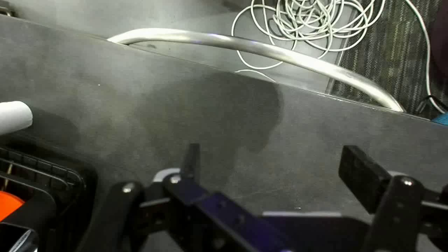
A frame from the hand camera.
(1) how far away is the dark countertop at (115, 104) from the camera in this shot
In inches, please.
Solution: 16.7 inches
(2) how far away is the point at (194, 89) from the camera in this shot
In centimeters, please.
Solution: 40.2 centimeters
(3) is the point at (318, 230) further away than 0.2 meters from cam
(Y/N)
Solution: N
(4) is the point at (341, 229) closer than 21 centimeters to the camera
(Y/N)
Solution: Y
